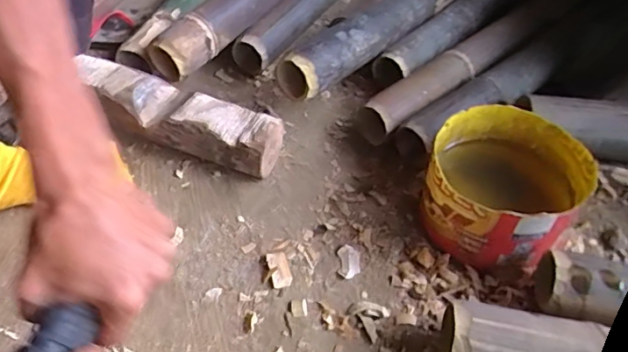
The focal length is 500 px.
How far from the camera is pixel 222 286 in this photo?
0.49m

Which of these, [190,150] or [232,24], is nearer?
[190,150]

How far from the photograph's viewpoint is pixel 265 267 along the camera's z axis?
0.50 m

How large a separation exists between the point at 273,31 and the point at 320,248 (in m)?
0.32

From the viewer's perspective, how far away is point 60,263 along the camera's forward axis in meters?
0.28

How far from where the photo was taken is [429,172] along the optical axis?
0.49 m

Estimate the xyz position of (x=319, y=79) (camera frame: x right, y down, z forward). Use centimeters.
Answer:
(0.6, -10.8, 55.9)

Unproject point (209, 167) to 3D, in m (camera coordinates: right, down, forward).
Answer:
(-0.123, -0.010, 0.589)

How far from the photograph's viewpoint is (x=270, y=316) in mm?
467

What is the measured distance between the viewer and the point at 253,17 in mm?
665

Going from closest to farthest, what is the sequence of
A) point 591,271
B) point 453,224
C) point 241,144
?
point 591,271, point 453,224, point 241,144

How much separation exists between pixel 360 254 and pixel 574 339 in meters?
0.20

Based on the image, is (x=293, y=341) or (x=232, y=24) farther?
(x=232, y=24)

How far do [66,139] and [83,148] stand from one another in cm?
1.3

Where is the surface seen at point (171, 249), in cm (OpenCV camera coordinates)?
(-9.0, 4.6, 31.8)

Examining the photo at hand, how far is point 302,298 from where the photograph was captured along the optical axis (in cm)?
47.9

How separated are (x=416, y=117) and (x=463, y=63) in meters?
0.12

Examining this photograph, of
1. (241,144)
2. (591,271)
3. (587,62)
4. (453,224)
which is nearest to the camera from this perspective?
(591,271)

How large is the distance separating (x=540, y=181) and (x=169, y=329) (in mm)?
397

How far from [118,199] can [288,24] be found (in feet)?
1.50

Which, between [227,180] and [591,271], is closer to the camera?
[591,271]

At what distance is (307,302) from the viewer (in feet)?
1.57

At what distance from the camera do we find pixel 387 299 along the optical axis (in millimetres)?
483
